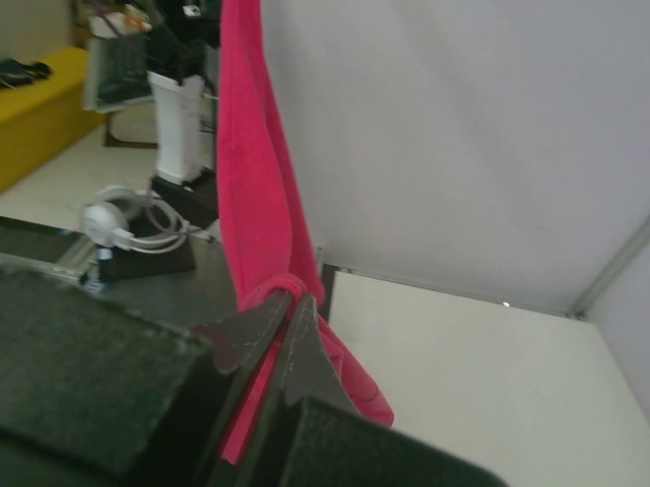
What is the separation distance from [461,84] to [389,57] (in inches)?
4.61

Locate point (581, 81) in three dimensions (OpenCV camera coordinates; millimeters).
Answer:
(378, -248, 581)

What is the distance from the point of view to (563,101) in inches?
23.60

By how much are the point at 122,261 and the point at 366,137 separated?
0.45 m

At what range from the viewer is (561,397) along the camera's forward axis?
0.67 meters

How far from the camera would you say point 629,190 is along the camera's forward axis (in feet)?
2.18

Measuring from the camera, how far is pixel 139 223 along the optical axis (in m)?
0.67

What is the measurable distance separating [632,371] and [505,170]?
411 mm

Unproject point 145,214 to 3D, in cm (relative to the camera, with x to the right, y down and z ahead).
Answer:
(-30.9, -5.9, 67.5)

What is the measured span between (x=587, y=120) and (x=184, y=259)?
0.68 metres

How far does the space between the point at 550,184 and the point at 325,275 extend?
44.6 cm

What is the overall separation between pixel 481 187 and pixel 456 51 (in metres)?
0.24

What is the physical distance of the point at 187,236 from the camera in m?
0.69

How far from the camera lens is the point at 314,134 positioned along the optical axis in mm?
680

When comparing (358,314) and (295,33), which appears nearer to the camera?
(295,33)

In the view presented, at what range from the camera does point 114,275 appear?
0.62 m

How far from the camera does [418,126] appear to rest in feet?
2.11

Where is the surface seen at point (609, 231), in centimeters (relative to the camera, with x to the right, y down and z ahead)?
(51.3, -3.1, 71.0)

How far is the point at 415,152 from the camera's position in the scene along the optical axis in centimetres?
67.3
